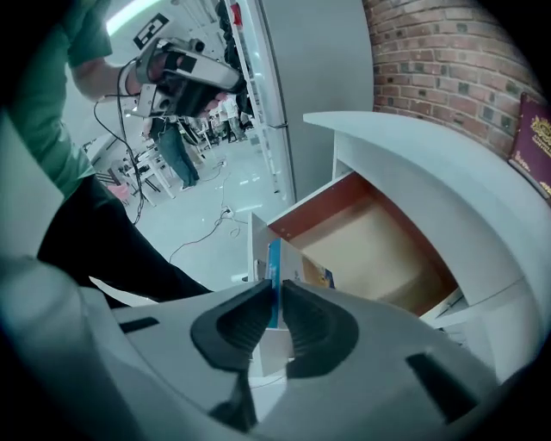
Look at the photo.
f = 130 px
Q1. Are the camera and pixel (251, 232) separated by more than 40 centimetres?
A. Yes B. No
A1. B.

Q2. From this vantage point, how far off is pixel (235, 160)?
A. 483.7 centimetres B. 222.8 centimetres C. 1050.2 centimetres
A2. B.

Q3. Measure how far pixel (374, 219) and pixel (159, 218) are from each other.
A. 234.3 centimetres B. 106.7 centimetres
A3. A.

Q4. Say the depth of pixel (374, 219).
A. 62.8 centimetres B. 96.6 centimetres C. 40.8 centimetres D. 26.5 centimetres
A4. D.

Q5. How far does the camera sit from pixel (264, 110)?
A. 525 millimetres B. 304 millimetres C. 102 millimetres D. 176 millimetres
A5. A.

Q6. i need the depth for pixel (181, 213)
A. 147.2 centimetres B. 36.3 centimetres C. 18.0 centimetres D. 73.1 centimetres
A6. A.

